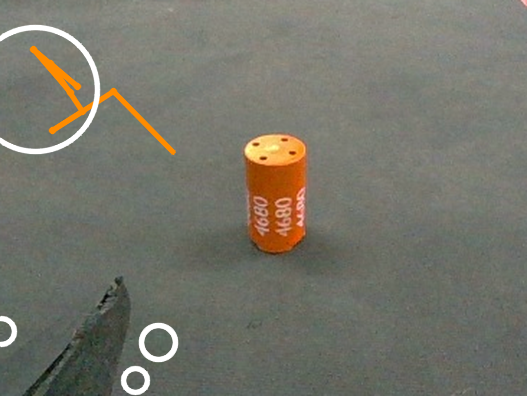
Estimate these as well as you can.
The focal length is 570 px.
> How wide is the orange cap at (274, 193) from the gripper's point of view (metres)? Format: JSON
{"answer_m": 0.044}
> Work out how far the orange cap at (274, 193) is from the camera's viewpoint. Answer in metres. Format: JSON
{"answer_m": 0.415}
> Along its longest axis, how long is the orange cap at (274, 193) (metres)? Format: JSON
{"answer_m": 0.092}
